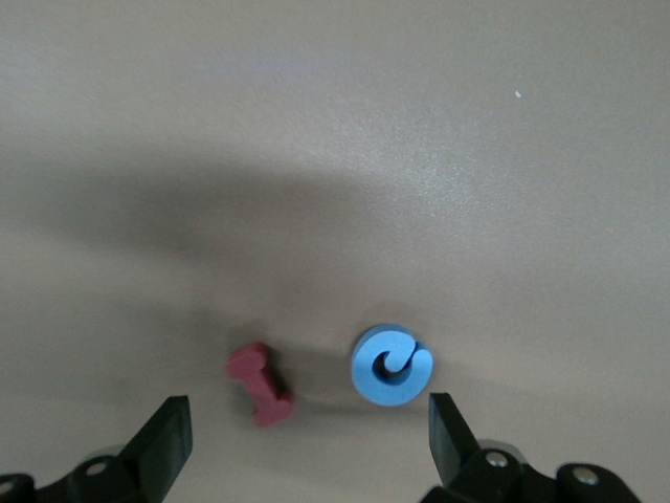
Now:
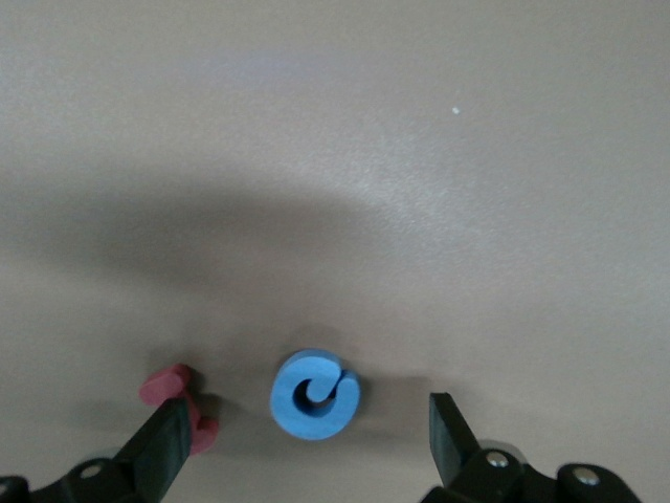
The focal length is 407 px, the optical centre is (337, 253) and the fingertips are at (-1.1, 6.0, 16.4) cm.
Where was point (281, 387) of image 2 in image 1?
[361, 359]
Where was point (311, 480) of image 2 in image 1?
[388, 441]
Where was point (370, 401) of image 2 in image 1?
[442, 370]
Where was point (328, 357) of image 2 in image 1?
[403, 331]
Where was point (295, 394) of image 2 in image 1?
[374, 365]
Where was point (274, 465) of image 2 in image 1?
[353, 429]
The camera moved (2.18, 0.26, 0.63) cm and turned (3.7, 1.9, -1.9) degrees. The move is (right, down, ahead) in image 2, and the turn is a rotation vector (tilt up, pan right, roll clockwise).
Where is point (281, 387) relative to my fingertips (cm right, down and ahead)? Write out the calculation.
Same point in image 1: (361, 359)
Lens distortion: small
Without the rotation = (361, 359) rotated by (-3.7, -1.9, 1.9) degrees = (344, 388)
Disparity in x = 344 - 281 = 63 px
Pixels from centre = 344 - 337 = 7 px
Depth = (focal length · move right - pixels from centre · move ahead) / disparity = (407 · 2.18 - 7 · 0.63) / 63 = (887.26 - 4.41) / 63 = 882.85 / 63 = 14.0 cm
Right of the camera = (x - centre x) · depth / focal length = (281 - 337) · 14.0 / 407 = -1.9 cm
Down from the camera = (y - centre y) · depth / focal length = (387 - 253) · 14.0 / 407 = 4.6 cm
From the fingertips = (right, down, depth) - fingertips = (-1.9, 4.6, 14.0) - (-1.1, 6.0, 16.4) = (-0.8, -1.4, -2.4) cm
Between the fingers? maybe
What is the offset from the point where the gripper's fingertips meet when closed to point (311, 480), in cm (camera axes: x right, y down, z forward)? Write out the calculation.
Same point in image 1: (388, 441)
Lens distortion: small
Without the rotation = (388, 441) rotated by (-3.7, -1.9, 1.9) degrees = (369, 475)
Disparity in x = 369 - 311 = 58 px
Pixels from centre = 369 - 337 = 32 px
Depth = (focal length · move right - pixels from centre · move ahead) / disparity = (407 · 2.18 - 32 · 0.63) / 58 = (887.26 - 20.16) / 58 = 867.1 / 58 = 15.0 cm
Right of the camera = (x - centre x) · depth / focal length = (311 - 337) · 15.0 / 407 = -1.0 cm
Down from the camera = (y - centre y) · depth / focal length = (480 - 253) · 15.0 / 407 = 8.4 cm
From the fingertips = (right, down, depth) - fingertips = (-1.0, 8.4, 15.0) - (-1.1, 6.0, 16.4) = (0.1, 2.4, -1.4) cm
Between the fingers? no
